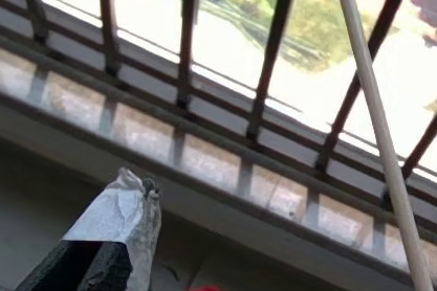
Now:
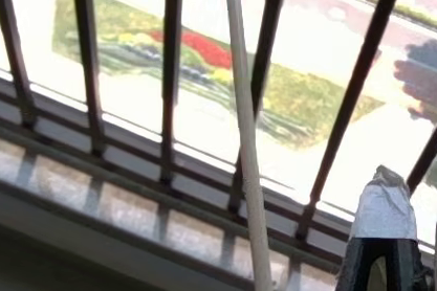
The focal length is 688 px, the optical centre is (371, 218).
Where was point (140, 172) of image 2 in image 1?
[156, 93]
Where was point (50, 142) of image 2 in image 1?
[62, 58]
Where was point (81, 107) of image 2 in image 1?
[94, 21]
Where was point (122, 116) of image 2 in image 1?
[136, 33]
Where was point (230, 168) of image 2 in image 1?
[249, 92]
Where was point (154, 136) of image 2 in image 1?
[171, 56]
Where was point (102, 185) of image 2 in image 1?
[116, 106]
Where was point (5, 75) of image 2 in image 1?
out of view
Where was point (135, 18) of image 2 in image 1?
out of view
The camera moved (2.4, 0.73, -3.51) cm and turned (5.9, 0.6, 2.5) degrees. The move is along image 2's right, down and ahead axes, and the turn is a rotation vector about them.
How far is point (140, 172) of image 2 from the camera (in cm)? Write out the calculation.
Same point in image 1: (156, 93)
Lens distortion: small
With the camera's turn undone = (156, 93) rotated by (-5.9, -0.6, -2.5) degrees = (147, 174)
Disparity in x = 147 − 140 = 7 px, too small to triangulate
Depth by eye ≈ 115.7 cm
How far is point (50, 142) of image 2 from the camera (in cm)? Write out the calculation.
Same point in image 1: (62, 58)
Lens distortion: small
With the camera's turn undone = (62, 58) rotated by (-5.9, -0.6, -2.5) degrees = (54, 144)
Disparity in x = 54 − 50 = 4 px, too small to triangulate
Depth by eye ≈ 115.3 cm
